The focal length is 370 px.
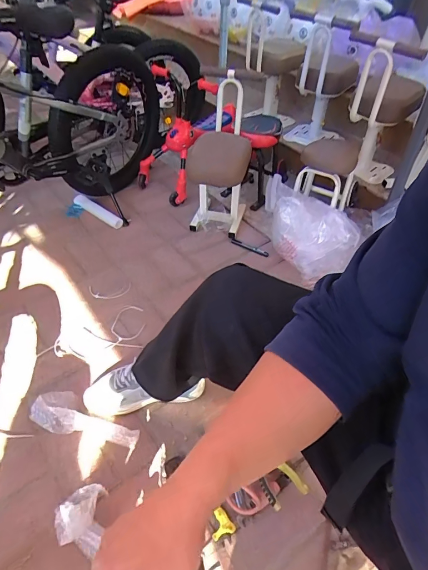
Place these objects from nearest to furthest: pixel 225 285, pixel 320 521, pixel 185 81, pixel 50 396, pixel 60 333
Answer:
pixel 225 285
pixel 320 521
pixel 50 396
pixel 60 333
pixel 185 81

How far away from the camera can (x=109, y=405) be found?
33.06 inches

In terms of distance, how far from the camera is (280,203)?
3.797 ft

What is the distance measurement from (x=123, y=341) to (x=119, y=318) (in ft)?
0.254

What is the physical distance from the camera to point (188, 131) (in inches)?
54.61

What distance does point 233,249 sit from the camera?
1.257m

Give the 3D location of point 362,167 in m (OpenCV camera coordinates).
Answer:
(0.553, -0.439, 1.383)

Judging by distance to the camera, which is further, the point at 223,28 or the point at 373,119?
the point at 223,28

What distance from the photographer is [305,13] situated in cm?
155.5

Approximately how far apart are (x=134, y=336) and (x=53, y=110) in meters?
0.715

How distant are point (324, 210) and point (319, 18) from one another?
0.639 m

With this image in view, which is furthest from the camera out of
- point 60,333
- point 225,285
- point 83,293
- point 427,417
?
point 83,293

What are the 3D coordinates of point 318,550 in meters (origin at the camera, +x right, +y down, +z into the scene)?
(0.192, 0.487, 0.679)

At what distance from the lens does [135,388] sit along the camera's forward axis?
0.832 m

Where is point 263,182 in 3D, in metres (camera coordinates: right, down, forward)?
(0.190, -0.395, 1.427)

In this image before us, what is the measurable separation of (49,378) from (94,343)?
0.136 metres

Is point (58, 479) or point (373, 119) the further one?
point (373, 119)

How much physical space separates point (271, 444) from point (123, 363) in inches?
26.27

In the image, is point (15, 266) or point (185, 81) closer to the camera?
point (15, 266)

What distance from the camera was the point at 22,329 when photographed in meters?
1.002

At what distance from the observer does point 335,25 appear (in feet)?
4.082

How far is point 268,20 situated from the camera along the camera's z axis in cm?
146.6

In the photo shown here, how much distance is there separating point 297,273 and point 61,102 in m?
0.875
